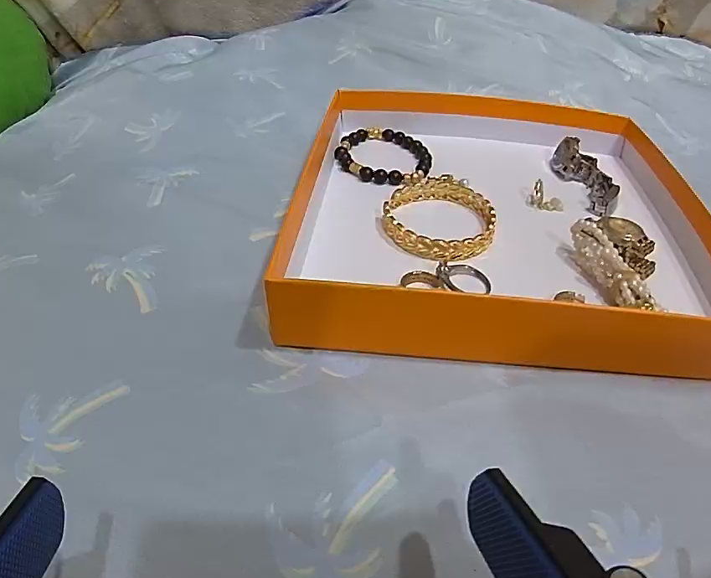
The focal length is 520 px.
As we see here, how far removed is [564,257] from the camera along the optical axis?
0.772 feet

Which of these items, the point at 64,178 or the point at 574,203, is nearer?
the point at 574,203

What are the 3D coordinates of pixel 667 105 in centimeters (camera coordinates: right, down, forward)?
(27.7, -16.0, 36.8)

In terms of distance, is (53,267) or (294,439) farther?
(53,267)

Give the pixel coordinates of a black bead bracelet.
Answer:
[382, 153]

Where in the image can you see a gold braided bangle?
(439, 215)

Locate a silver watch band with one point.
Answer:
[583,173]

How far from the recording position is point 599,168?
0.29m

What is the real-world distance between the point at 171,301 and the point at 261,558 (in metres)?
0.12

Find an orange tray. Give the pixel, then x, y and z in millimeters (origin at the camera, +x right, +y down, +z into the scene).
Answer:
(504, 336), at (52, 15, 173)

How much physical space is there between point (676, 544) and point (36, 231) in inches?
13.40

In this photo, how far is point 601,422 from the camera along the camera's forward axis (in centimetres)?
16.2

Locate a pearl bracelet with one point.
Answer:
(610, 270)

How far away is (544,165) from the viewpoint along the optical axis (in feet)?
1.01

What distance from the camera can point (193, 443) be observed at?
0.16 m

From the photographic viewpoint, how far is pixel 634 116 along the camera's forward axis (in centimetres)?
35.9

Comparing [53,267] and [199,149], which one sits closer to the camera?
[53,267]

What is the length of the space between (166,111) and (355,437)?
0.32 metres

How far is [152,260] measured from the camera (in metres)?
0.23

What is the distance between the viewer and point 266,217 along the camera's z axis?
10.25 inches

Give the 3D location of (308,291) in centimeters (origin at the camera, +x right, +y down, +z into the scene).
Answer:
(-1.6, 0.1, 17.1)

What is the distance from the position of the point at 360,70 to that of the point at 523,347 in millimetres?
315
